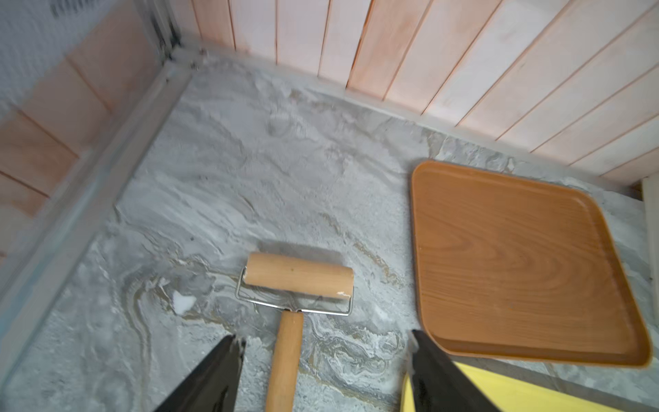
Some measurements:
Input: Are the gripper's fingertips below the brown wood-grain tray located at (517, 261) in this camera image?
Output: Yes
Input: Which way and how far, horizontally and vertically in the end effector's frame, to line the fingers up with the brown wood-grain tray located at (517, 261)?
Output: Right by 25.2 cm / down by 10.2 cm
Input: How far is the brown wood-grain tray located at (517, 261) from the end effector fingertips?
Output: 32.5 cm
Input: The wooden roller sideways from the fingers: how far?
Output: Left by 2.4 cm
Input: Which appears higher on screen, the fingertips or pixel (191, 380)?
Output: The fingertips
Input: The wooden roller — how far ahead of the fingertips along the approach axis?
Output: 11.2 cm
